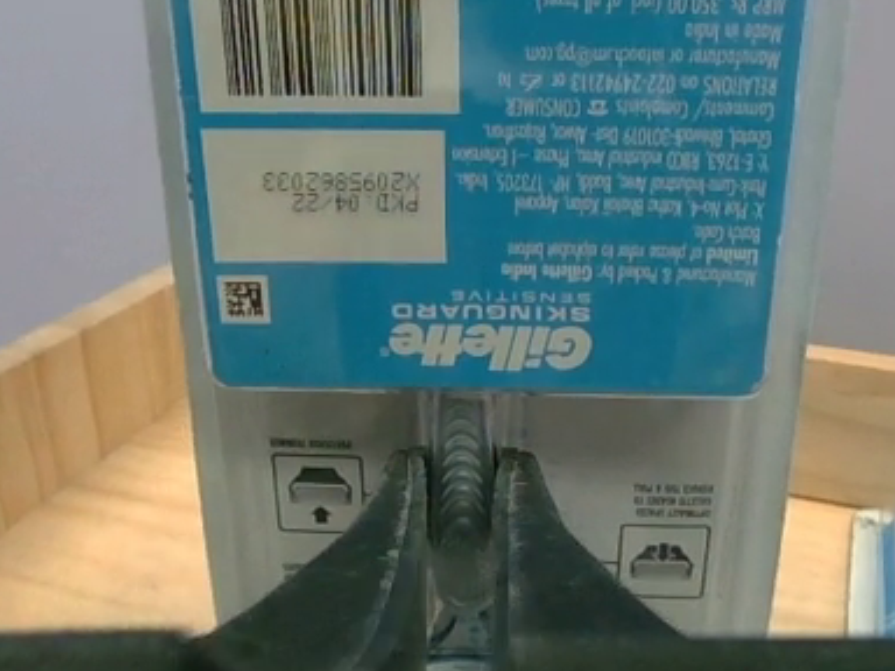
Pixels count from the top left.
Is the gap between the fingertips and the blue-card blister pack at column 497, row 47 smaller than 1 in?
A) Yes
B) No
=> B) No
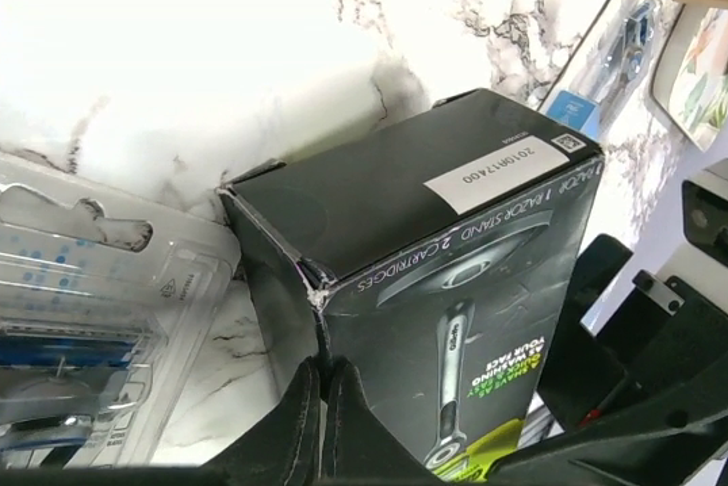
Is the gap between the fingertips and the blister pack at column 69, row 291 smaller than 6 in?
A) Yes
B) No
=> A) Yes
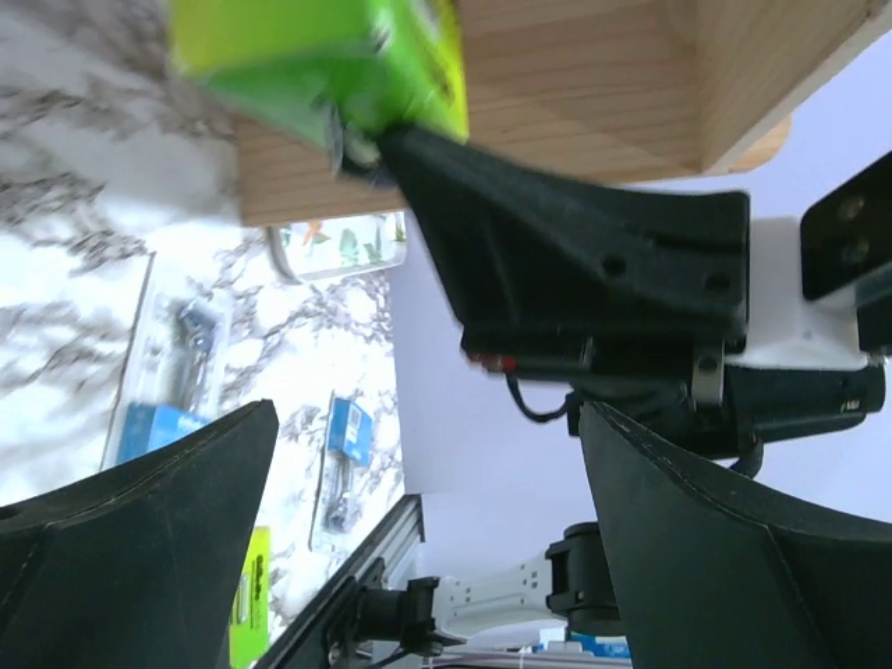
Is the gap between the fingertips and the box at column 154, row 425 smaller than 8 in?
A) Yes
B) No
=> B) No
